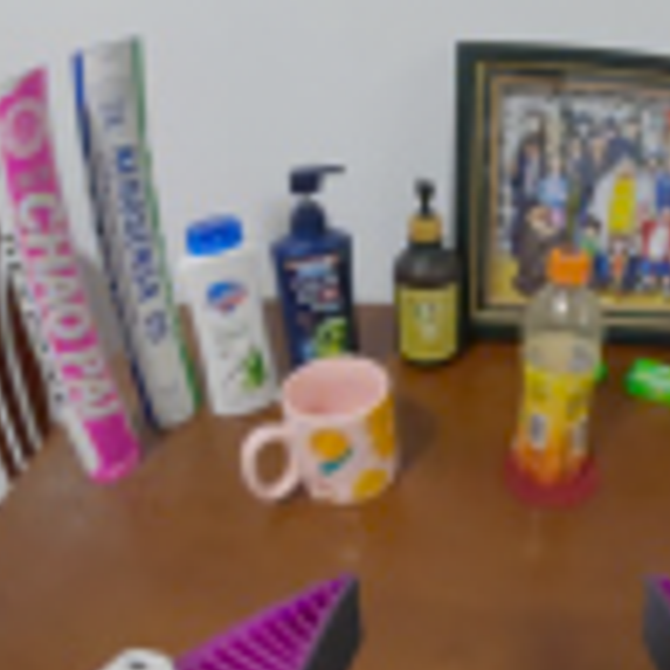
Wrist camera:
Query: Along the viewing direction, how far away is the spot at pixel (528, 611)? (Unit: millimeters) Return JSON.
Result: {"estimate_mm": 394}
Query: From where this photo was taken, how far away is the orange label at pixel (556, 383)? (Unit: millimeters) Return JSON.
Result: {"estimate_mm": 446}
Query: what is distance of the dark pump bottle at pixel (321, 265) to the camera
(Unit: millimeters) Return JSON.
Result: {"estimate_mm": 587}
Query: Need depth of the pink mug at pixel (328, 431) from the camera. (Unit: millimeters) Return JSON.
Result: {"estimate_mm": 476}
